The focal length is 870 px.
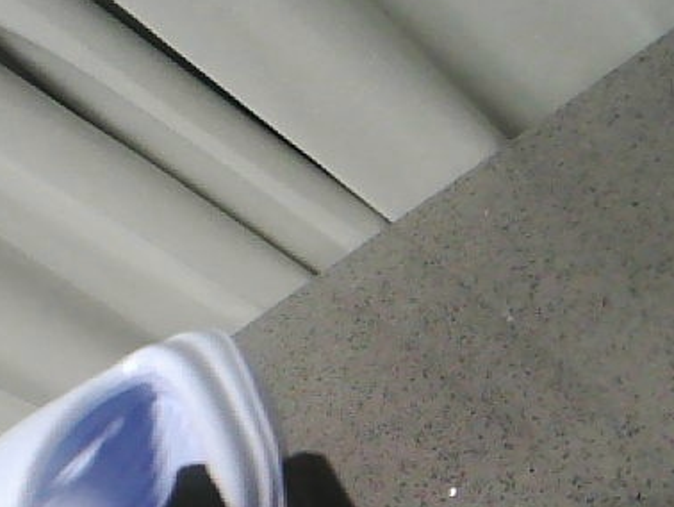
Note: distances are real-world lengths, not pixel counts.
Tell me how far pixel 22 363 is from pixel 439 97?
16.33 inches

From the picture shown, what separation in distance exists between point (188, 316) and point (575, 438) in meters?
0.39

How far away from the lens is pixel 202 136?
0.57 metres

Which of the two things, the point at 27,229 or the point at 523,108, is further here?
the point at 27,229

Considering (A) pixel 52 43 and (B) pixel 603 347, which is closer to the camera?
(B) pixel 603 347

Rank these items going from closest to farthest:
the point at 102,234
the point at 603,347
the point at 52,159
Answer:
the point at 603,347 < the point at 52,159 < the point at 102,234

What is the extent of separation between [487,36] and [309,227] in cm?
17.7

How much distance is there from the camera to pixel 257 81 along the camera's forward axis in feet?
1.75

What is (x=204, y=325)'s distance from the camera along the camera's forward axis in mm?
716

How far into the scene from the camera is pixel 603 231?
45.1 centimetres

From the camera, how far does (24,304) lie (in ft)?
2.28

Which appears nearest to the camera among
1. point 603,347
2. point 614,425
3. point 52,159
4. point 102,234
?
point 614,425

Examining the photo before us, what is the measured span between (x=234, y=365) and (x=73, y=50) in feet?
1.48

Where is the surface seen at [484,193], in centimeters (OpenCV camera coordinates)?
(8.9, -3.6, 54.8)

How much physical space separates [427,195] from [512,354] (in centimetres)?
17.2

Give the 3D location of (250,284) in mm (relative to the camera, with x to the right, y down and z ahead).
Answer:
(-66, 24, 659)

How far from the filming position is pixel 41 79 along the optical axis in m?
0.57

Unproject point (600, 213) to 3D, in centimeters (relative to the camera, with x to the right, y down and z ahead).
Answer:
(13.3, -2.0, 46.2)

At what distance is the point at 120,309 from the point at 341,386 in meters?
0.26

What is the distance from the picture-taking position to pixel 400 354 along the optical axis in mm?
516

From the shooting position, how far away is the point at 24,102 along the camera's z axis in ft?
1.87

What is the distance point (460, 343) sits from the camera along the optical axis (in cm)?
48.1

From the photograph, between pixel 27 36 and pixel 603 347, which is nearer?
pixel 603 347
